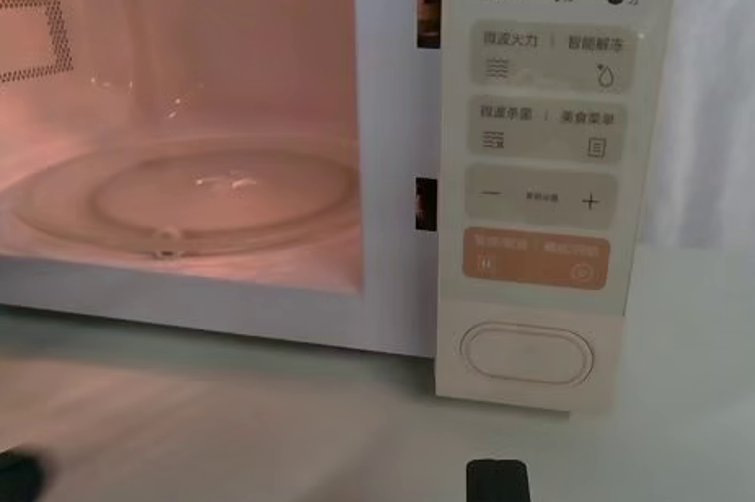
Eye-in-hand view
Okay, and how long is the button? 58 mm.
